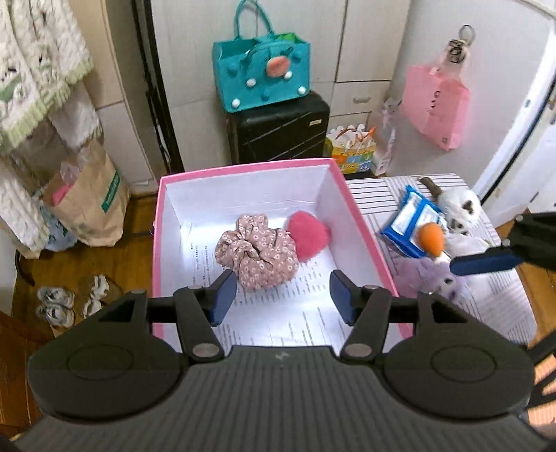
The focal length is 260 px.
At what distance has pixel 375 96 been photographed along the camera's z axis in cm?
111.7

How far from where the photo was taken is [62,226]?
2.438 ft

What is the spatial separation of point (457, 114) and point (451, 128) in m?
0.06

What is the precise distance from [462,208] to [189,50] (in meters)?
0.84

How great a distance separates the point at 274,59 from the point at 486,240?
2.229 feet

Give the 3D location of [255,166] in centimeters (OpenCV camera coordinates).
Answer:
(-2.7, -5.4, 28.0)

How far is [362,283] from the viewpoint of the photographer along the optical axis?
255mm

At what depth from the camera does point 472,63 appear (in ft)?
2.00

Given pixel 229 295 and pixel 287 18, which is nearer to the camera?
pixel 229 295

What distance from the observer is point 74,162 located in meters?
0.70

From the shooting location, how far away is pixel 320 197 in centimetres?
33.6

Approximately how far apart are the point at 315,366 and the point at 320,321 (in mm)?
251

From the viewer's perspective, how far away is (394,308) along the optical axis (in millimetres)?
85

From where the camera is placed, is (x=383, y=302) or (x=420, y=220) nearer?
(x=383, y=302)

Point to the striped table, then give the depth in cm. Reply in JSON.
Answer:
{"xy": [368, 190], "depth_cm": 41.7}

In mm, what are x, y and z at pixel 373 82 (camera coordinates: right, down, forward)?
(437, -618, 1044)

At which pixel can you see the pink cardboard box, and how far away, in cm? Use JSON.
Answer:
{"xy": [369, 234], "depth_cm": 23.5}

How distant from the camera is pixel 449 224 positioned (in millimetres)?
361

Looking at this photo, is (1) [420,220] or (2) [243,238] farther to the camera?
(1) [420,220]
